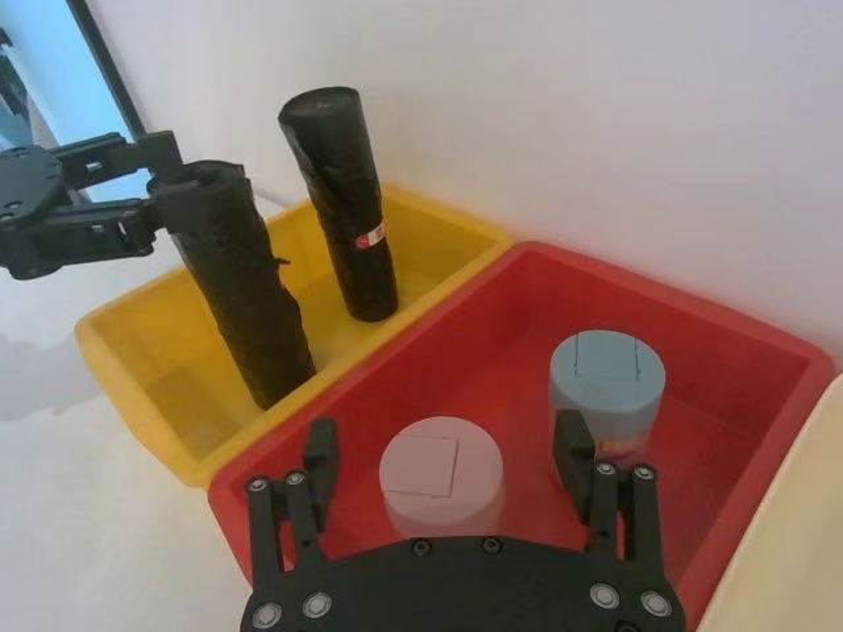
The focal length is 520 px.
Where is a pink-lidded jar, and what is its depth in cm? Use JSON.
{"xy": [441, 475], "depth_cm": 19.9}
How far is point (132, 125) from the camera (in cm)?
71.5
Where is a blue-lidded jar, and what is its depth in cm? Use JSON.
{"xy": [606, 382], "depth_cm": 22.3}
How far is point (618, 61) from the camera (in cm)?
25.6
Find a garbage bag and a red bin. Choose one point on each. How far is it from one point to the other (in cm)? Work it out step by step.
Garbage bag: pixel (244, 282), depth ~ 26.8 cm
Red bin: pixel (685, 317), depth ~ 27.4 cm
Gap across the image ~ 23.3 cm
Depth gap = 27.4 - 26.8 = 0.6 cm
Total distance = sqrt(gap across the image**2 + depth gap**2) = sqrt(23.3**2 + 0.6**2) = 23.3 cm
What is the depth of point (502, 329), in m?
0.34
